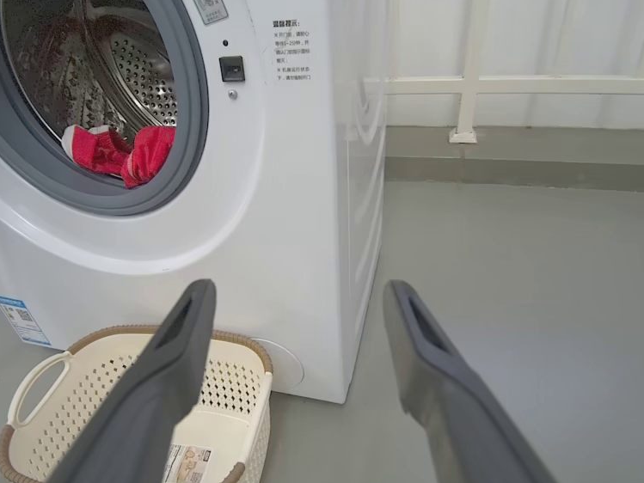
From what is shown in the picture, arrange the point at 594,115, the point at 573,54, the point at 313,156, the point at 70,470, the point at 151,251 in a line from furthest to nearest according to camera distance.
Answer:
1. the point at 594,115
2. the point at 573,54
3. the point at 151,251
4. the point at 313,156
5. the point at 70,470

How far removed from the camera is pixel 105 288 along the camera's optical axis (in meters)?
0.560

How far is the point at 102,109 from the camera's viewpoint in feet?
2.529

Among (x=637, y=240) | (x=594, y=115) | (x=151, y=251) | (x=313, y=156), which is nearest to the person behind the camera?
(x=313, y=156)

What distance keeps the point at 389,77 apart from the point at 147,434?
1.336m

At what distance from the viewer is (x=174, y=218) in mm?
491

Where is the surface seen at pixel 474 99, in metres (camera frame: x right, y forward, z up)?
(0.415, 1.217, 0.391)

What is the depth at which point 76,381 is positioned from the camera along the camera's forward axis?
53.0 centimetres

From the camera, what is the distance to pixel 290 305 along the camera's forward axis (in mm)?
498

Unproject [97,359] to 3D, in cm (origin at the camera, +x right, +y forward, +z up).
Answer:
(-31.6, 56.0, -16.6)

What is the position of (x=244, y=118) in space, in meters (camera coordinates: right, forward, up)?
(-0.075, 0.403, 0.118)

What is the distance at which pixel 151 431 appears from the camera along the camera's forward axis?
65 millimetres

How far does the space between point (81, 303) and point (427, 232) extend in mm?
732

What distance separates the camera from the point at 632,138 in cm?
121.5

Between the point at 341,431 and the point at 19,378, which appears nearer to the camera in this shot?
the point at 341,431

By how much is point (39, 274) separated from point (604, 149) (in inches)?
52.20

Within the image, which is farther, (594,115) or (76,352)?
(594,115)

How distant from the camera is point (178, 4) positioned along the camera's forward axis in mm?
363

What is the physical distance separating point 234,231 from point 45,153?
12.01 inches

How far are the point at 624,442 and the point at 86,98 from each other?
39.22 inches

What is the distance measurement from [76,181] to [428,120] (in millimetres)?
1096

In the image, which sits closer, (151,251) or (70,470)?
(70,470)

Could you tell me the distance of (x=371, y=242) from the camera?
2.433 feet
